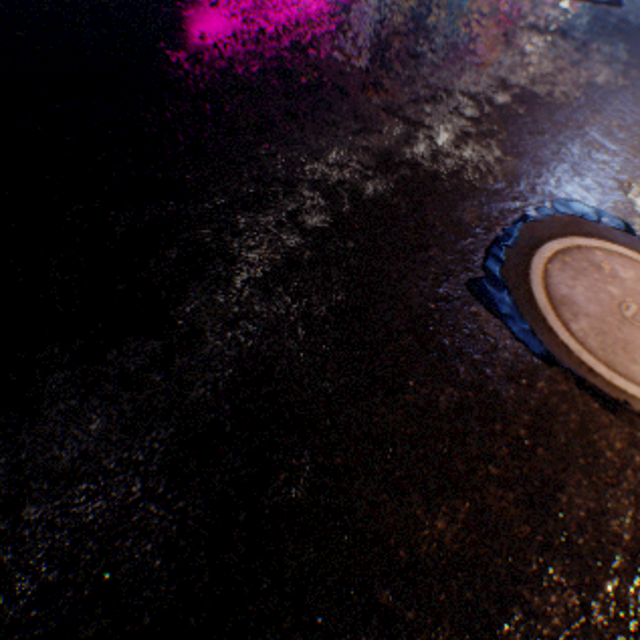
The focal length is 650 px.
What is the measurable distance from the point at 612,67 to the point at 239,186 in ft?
13.8

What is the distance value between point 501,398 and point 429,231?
90 cm

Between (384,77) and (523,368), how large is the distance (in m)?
2.24

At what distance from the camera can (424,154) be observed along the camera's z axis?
3.32 metres

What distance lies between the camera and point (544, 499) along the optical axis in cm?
206

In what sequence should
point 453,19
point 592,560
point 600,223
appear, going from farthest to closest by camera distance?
point 453,19 > point 600,223 > point 592,560

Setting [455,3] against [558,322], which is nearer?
[558,322]

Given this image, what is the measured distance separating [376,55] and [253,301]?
248 centimetres

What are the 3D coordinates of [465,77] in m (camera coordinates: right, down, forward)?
(1.00, -1.68, 4.18)

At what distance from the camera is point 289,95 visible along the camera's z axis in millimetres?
3367

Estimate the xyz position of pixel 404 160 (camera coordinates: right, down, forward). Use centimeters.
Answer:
(44, -84, 322)

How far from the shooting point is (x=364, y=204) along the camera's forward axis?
9.42 feet

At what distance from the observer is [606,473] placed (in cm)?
219

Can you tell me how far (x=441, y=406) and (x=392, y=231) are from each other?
904 millimetres

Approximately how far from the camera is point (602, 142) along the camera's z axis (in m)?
4.06

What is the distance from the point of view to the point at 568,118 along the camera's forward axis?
4184 millimetres

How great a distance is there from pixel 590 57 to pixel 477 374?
14.0 feet

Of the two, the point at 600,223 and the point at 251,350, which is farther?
the point at 600,223

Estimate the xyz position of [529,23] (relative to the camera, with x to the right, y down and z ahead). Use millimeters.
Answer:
(1934, -2744, 5467)

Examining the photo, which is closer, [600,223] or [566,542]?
[566,542]

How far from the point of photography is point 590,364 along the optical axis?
8.31 ft

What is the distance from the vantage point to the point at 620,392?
247 cm

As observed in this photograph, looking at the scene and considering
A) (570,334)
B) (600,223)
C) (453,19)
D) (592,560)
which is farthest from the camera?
(453,19)
